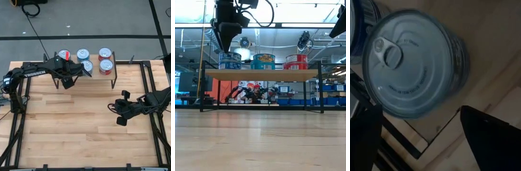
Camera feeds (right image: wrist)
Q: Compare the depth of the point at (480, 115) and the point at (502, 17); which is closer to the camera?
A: The point at (480, 115).
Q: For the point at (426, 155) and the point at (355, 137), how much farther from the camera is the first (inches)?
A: 12.0 inches.
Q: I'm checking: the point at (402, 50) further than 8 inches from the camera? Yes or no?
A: No.
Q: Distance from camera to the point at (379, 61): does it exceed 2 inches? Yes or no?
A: Yes.
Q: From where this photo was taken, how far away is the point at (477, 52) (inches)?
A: 11.5 inches.
